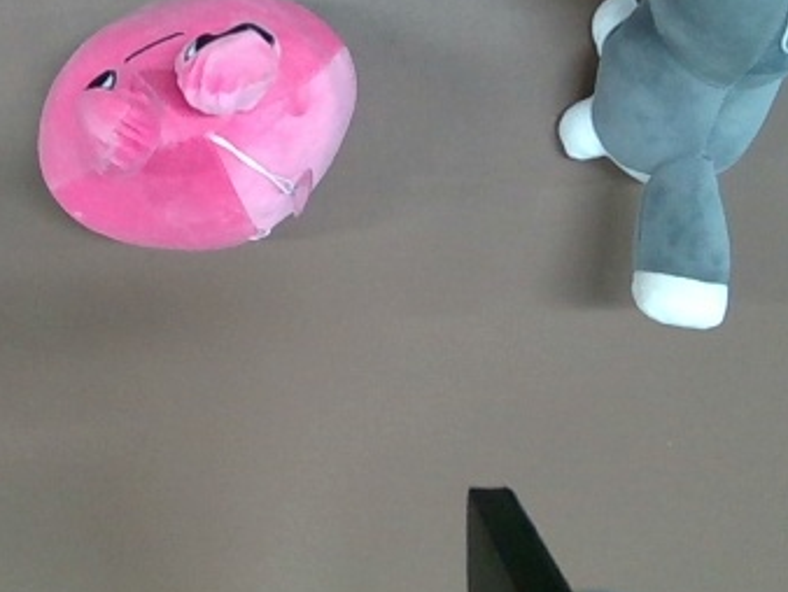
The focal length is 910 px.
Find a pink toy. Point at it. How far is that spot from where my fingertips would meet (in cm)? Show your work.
Where the fingertips would meet: at (202, 506), depth ~ 16.4 cm
Pink toy: at (197, 117), depth ~ 45.4 cm
Ahead = object depth - fingertip depth = 45.4 - 16.4 = 29.0 cm
Right of the fingertips ~ -2.2 cm
Down from the fingertips ~ -9.0 cm
Distance = sqrt(ahead**2 + right**2 + down**2) = sqrt(29.0**2 + (-2.2)**2 + (-9.0)**2) = 30.4 cm
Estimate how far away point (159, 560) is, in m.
0.662
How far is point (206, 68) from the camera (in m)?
0.416
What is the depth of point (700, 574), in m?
0.668
